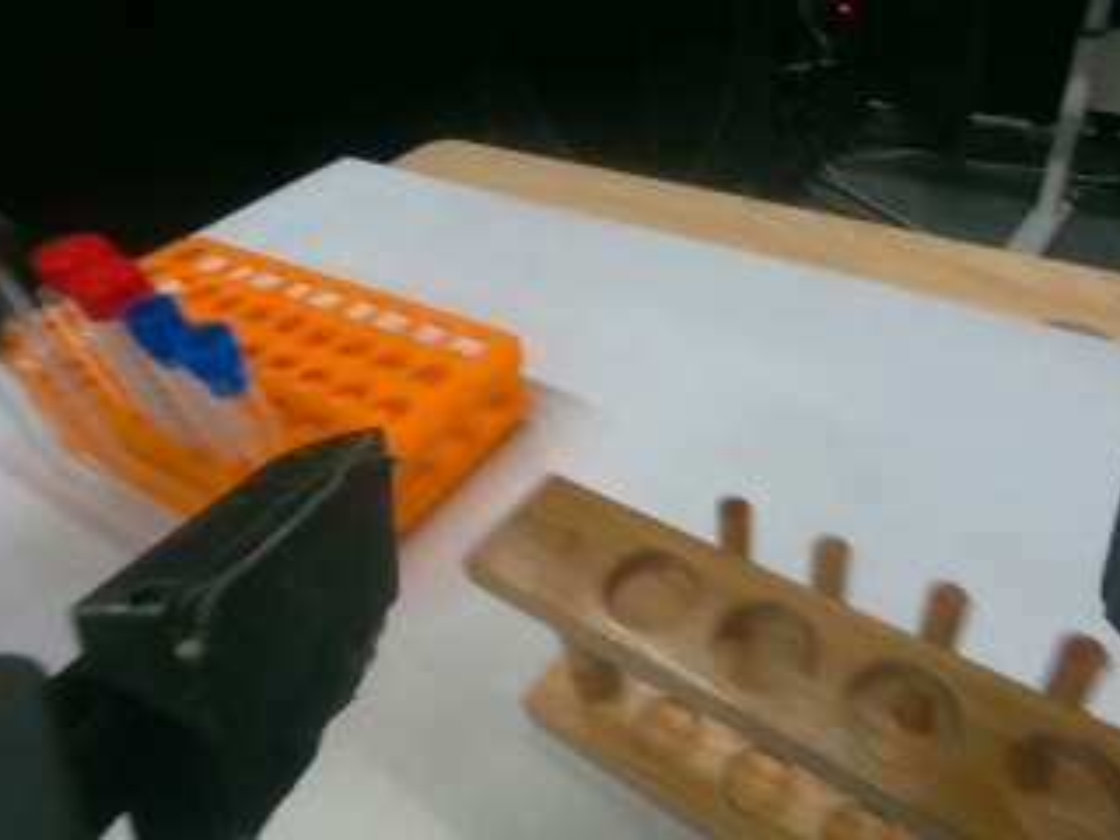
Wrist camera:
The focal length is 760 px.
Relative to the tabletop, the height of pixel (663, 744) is 1.5 centimetres.
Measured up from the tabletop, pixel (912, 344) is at 0.0 centimetres.
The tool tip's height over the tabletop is 14.9 centimetres.
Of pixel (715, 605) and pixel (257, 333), pixel (715, 605) is higher.
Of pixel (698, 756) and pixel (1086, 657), pixel (698, 756) is lower.
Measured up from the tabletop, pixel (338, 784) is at 0.0 centimetres.
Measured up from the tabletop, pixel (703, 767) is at 1.5 centimetres.
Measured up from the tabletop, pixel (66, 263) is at 12.7 centimetres.
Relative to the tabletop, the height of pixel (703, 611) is 8.6 centimetres.
